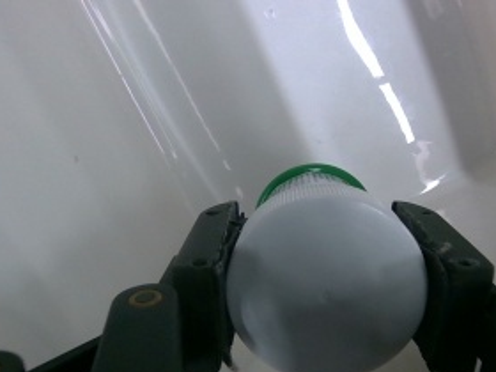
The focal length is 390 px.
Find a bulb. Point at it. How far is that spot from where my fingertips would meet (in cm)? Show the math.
Where the fingertips would meet: pixel (315, 234), depth ~ 11.2 cm
Bulb: pixel (328, 270), depth ~ 7.6 cm
Forward = object depth - fingertip depth = 7.6 - 11.2 = -3.6 cm
Right of the fingertips ~ 0.0 cm
Down from the fingertips ~ 0.5 cm
Distance = sqrt(forward**2 + right**2 + down**2) = sqrt((-3.6)**2 + 0.0**2 + 0.5**2) = 3.6 cm
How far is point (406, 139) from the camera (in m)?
0.179
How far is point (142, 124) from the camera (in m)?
0.181
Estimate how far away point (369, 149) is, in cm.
18.1
